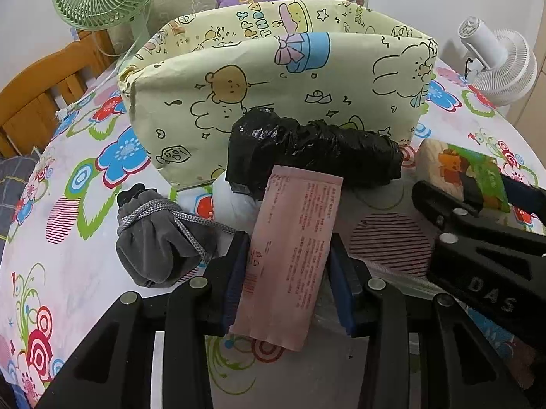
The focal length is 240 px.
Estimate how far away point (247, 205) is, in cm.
14.4
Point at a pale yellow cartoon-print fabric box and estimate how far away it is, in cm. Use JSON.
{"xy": [199, 74], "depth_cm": 9.8}
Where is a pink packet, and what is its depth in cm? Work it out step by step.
Location: (289, 247)
Opposite edges: (250, 246), (324, 265)
Apparent size = √((324 - 250)² + (265 - 246)²) = 76 px
True size ≈ 3.6 cm
Depth = focal length · true size / apparent size = 240 · 3.6 / 76 = 11.4 cm
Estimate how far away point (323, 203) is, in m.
0.116
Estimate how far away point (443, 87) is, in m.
0.263
